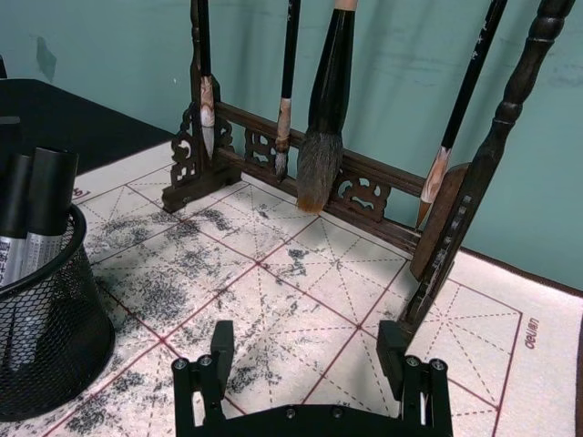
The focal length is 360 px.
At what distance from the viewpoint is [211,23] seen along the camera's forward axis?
0.415 meters

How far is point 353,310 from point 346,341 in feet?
0.098

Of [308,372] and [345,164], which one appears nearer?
[308,372]

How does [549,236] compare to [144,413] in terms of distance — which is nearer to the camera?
[144,413]

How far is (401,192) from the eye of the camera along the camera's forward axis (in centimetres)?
37.7

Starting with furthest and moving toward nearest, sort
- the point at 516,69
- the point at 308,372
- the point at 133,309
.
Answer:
the point at 133,309 > the point at 308,372 > the point at 516,69

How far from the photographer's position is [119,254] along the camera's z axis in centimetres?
30.9

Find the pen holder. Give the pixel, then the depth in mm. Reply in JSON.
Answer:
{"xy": [41, 341], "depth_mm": 178}

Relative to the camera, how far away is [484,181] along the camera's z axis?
0.211 m

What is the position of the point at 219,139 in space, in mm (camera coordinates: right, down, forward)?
(-69, -78, 351)

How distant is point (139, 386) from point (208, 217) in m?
0.179

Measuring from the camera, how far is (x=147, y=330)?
0.250 m

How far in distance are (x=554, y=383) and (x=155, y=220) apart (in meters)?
0.348

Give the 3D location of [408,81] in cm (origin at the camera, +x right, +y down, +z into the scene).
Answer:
(10.9, -12.6, 32.7)

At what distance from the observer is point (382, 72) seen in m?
0.336

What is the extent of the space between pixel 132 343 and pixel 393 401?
175 mm

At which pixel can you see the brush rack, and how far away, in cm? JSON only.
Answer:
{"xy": [346, 182], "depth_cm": 28.7}

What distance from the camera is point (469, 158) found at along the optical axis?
326mm

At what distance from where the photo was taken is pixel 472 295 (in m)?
0.301
